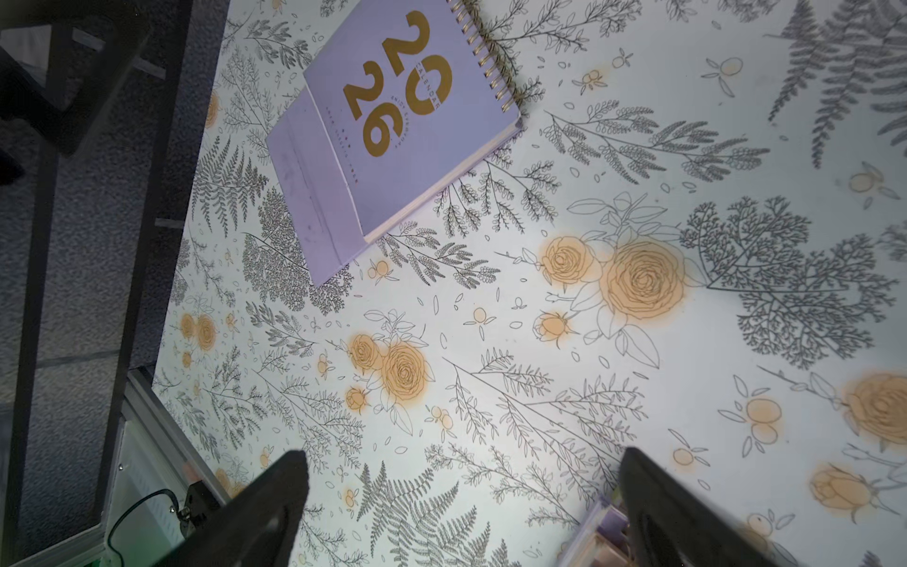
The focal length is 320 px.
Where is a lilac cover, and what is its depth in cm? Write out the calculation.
Pixel: (389, 180)
Edges: (330, 139), (470, 47)
Size in pixels = sqrt((470 - 330)^2 + (139 - 47)^2) = 168 px
Actual size ≈ 13.5 cm
Depth = focal length * actual size / size in pixels = 320 * 13.5 / 168 = 25.7 cm
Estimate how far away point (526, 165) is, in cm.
20.1
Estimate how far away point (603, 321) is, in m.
0.18
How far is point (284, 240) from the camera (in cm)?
30.5
